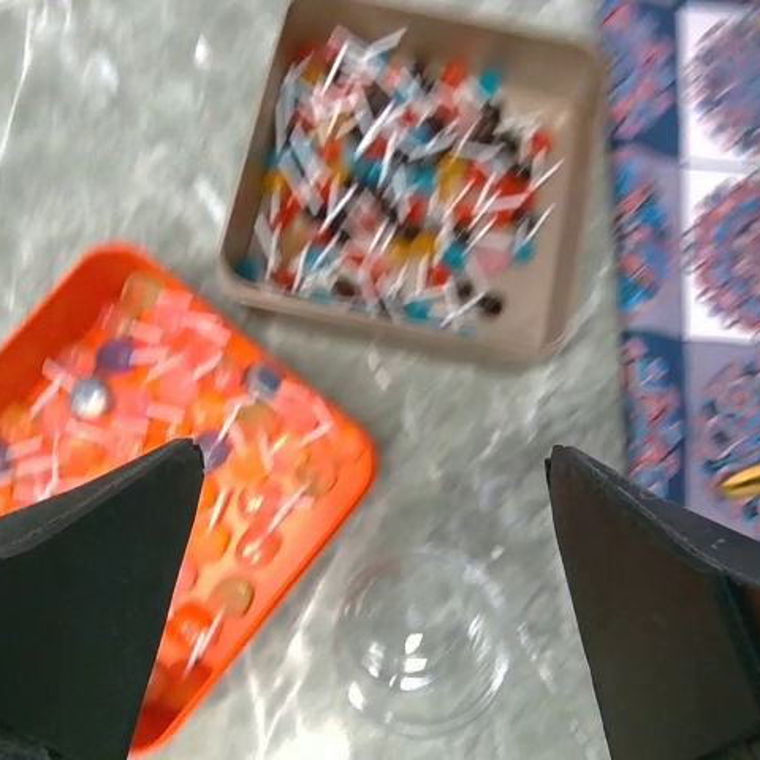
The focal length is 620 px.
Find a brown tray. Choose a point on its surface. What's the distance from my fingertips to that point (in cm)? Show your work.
Where the fingertips would meet: pixel (373, 457), depth ≈ 14.9 cm
Brown tray: pixel (553, 79), depth ≈ 37.9 cm
Forward = object depth − fingertip depth = 37.9 − 14.9 = 23.0 cm
Right of the fingertips ≈ 10.1 cm
Down from the fingertips ≈ -20.5 cm
Total distance = √(forward² + right² + down²) = √(23.0² + 10.1² + (-20.5)²) = 32.4 cm
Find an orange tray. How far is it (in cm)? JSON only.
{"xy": [11, 379], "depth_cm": 32.3}
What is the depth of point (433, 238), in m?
0.37
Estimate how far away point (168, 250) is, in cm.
36.9
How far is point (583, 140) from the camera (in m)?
0.37
